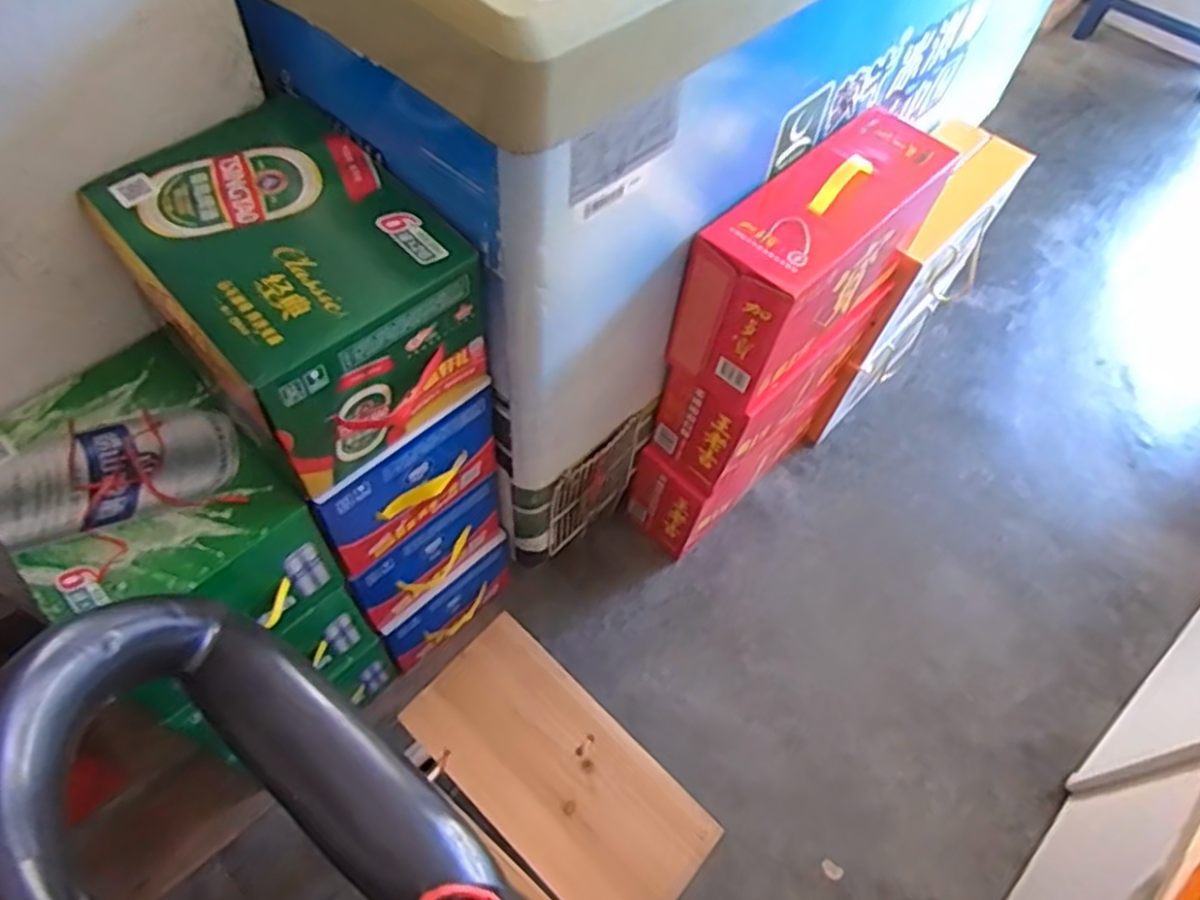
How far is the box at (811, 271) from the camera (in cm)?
88.4
